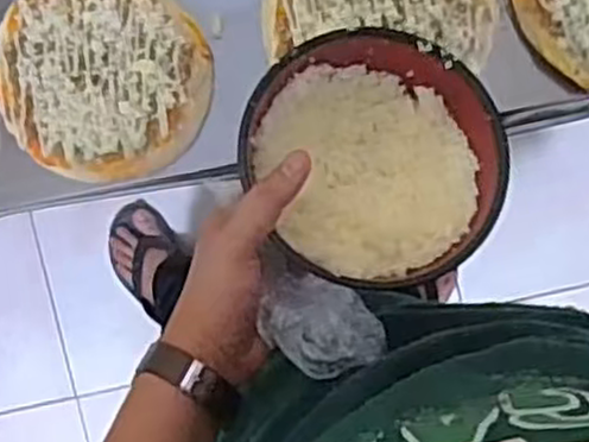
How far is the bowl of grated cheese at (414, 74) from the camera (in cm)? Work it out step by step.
Endpoints: (237, 159), (509, 159)
Actual span ≈ 15.6 cm
Span in pixels = 509 − 237 = 272 px
Focal length ≈ 870 px
Depth = focal length × actual span ÷ span in pixels = 870 × 15.6 ÷ 272 = 49.9 cm
